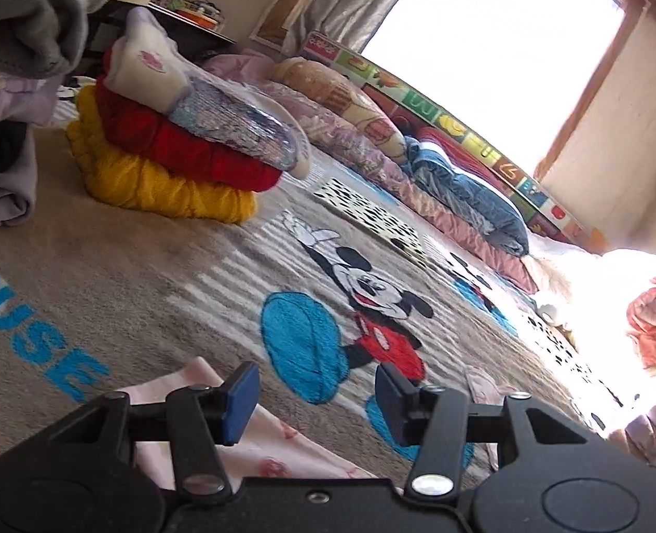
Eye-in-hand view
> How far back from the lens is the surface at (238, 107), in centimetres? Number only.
30.5
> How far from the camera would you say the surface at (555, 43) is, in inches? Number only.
55.6
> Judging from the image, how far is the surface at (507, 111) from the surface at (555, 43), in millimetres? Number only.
479
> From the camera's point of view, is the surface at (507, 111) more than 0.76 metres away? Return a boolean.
True
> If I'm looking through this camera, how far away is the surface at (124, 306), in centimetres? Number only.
21.2
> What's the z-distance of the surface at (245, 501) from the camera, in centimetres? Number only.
5.3
